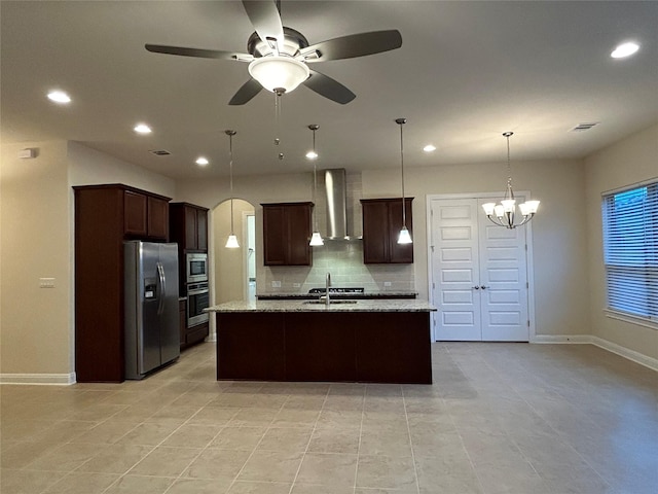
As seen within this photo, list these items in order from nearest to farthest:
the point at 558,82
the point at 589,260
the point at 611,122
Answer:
the point at 558,82 → the point at 611,122 → the point at 589,260

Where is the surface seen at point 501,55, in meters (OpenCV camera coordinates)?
(1.26, -1.40, 2.90)

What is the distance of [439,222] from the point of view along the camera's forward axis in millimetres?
6516

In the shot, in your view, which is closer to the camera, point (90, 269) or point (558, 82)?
point (558, 82)

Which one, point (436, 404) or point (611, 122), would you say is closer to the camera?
point (436, 404)

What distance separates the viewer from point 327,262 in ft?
22.1

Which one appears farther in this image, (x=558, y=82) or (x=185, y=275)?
(x=185, y=275)

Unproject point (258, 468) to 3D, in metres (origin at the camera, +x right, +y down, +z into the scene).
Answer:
(-0.47, 1.48, 2.65)

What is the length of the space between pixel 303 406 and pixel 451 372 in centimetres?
199

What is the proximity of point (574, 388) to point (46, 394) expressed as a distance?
559 centimetres

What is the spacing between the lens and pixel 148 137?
468 cm

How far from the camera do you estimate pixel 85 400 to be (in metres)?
4.04

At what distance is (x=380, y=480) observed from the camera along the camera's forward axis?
97.9 inches

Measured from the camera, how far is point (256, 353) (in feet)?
15.0

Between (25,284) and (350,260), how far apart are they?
14.6 feet

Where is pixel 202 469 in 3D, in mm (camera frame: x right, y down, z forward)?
(-852, 1494, 2656)

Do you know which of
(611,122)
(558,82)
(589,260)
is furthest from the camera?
(589,260)

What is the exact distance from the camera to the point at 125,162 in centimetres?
579

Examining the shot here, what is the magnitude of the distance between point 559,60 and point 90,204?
16.4 ft

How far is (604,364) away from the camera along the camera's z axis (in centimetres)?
491

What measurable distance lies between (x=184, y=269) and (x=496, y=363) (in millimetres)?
4749

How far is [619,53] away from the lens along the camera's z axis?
2.90 meters

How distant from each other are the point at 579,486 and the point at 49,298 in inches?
212
